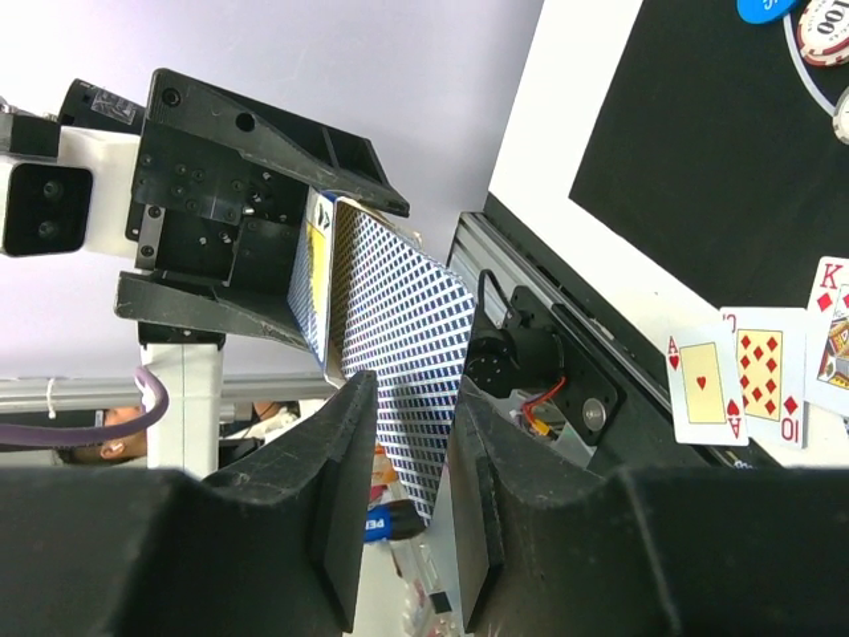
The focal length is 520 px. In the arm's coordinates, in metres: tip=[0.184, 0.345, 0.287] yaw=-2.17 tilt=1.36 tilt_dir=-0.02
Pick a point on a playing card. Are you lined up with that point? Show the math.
Playing card: pixel (827, 370)
Where the gripper would land if lowered vertically: (411, 382)
Error right in the image ≈ -0.058 m (measured in the arm's xy plane; from this camera angle, the point appears right of the landing spot)
Error up in the image ≈ 0.002 m
Image right, in the arm's axes = (cos(yaw), sin(yaw)) = (cos(-2.17), sin(-2.17)) = (-0.564, -0.826)
Image up, in the arm's axes = (-sin(yaw), cos(yaw)) = (0.826, -0.564)
Move = error right × image right + error up × image up = -0.058 × (-0.564, -0.826) + 0.002 × (0.826, -0.564) = (0.034, 0.047) m
Target = tip + move = (0.184, 0.345) + (0.034, 0.047) = (0.218, 0.392) m
Length of the move = √(0.034² + 0.047²) = 0.058 m
Lined up (within 0.02 m)? 0.058 ≥ 0.02, so no
